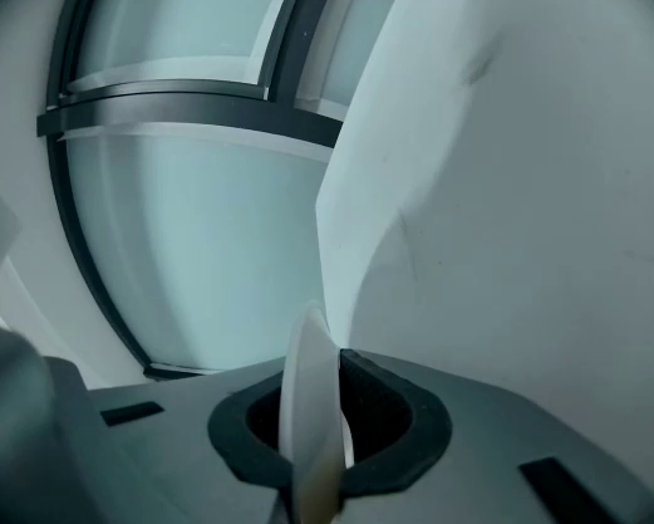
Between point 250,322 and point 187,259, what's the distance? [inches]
around 16.6 inches
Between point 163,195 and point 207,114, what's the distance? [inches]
around 12.9 inches
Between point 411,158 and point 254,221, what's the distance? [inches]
around 23.0 inches
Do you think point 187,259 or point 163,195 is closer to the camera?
point 163,195
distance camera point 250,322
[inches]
around 34.9 inches
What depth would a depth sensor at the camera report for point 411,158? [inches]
around 4.7 inches
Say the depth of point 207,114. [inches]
around 13.5 inches
